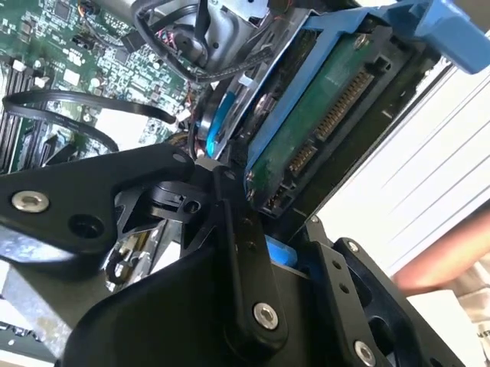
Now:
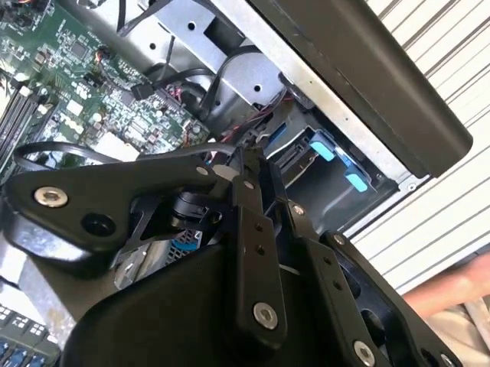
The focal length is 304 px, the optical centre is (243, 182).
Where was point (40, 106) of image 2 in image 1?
[37, 79]
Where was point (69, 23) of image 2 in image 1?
out of view
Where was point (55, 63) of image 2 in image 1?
[42, 30]
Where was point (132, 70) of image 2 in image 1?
[120, 23]
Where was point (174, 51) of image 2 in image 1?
out of view
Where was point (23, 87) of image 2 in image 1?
[15, 61]
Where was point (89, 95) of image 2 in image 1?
[83, 61]
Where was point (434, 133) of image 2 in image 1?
out of view
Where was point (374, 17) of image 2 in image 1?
out of view
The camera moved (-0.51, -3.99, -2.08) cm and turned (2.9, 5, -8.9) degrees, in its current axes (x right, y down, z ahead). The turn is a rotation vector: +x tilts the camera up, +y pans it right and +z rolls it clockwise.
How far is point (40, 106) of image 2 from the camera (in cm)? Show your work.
Same point in image 1: (37, 79)
Lens distortion: small
With the camera's turn undone = (37, 79) rotated by (-2.9, -5, 8.9) degrees = (19, 56)
Disparity in y = 56 − 106 = -50 px
Pixels from centre = 56 − 182 = -126 px
Depth = (focal length × move down − pixels from centre × move ahead) ÷ disparity = (304 × (-3.99) − (-126) × (-2.08)) ÷ (-50) = (-1212.96 − 262.08) ÷ (-50) = -1475.04 ÷ (-50) = 29.5 cm
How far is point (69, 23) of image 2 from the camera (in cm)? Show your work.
Same point in image 1: out of view, so can't triangulate
Depth ≈ 27.3 cm
